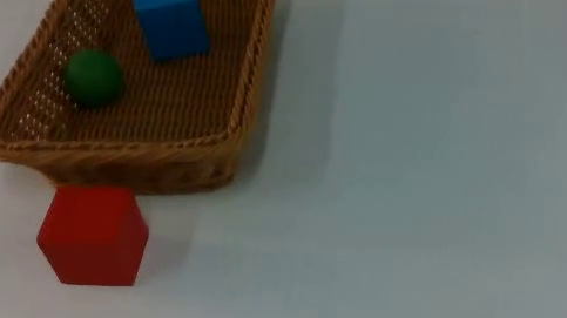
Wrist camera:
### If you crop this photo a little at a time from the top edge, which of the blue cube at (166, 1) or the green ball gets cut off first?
the blue cube

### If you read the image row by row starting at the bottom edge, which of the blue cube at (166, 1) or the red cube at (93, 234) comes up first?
the red cube

